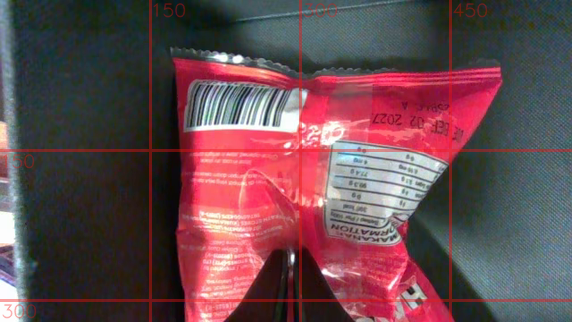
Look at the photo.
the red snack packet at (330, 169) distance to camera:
3.4 inches
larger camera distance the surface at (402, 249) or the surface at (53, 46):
the surface at (402, 249)
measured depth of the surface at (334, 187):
3.4 inches
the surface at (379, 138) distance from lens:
3.3 inches
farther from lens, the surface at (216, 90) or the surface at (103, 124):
the surface at (216, 90)
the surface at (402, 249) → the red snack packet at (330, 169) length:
1.3 inches
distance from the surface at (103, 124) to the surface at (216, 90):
1.4 inches
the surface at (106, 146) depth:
2.8 inches
